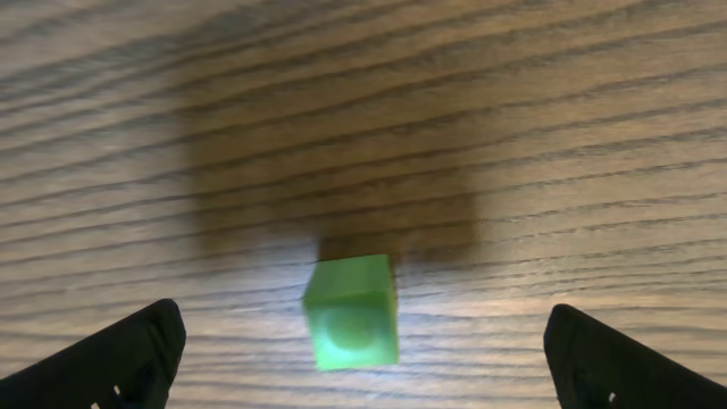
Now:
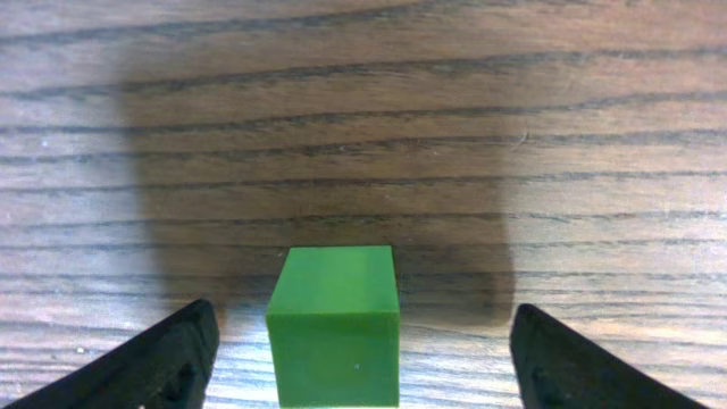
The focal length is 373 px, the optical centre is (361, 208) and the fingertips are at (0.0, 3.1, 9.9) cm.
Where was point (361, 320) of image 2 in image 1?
[364, 298]
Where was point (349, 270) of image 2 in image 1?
[355, 269]
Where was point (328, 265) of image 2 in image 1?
[342, 268]
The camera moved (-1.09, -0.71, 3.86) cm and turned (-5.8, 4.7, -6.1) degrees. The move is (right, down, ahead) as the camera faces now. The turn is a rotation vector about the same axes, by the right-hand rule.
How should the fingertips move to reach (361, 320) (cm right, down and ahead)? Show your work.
Same point in image 1: (364, 298)
Lens distortion: small
With the camera's turn undone = (364, 298) rotated by (5.8, -4.7, 6.1) degrees = (326, 257)
Disparity in y = 257 - 320 = -63 px
Pixels from centre = 257 - 208 = 49 px
Depth = (focal length * move down - pixels from centre * move ahead) / disparity = (373 * (-0.71) - 49 * 3.86) / (-63) = (-264.83 - 189.14) / (-63) = -453.97 / (-63) = 7.2 cm
Right of the camera = (x - centre x) * depth / focal length = (361 - 361) * 7.2 / 373 = 0.0 cm
Down from the camera = (y - centre y) * depth / focal length = (320 - 208) * 7.2 / 373 = 2.2 cm
Offset = (right, down, depth) - fingertips = (0.0, 2.2, 7.2) - (0.0, 3.1, 9.9) = (0.0, -0.9, -2.7) cm
Would the fingertips close on that exact spot? no
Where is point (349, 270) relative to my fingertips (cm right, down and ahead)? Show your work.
Same point in image 1: (355, 269)
Lens distortion: small
With the camera's turn undone = (355, 269) rotated by (5.8, -4.7, 6.1) degrees = (320, 228)
Disparity in y = 228 - 270 = -42 px
Pixels from centre = 228 - 208 = 20 px
Depth = (focal length * move down - pixels from centre * move ahead) / disparity = (373 * (-0.71) - 20 * 3.86) / (-42) = (-264.83 - 77.2) / (-42) = -342.03 / (-42) = 8.1 cm
Right of the camera = (x - centre x) * depth / focal length = (349 - 361) * 8.1 / 373 = -0.3 cm
Down from the camera = (y - centre y) * depth / focal length = (270 - 208) * 8.1 / 373 = 1.3 cm
Offset = (right, down, depth) - fingertips = (-0.3, 1.3, 8.1) - (0.0, 3.1, 9.9) = (-0.3, -1.8, -1.8) cm
Would the fingertips close on that exact spot? no
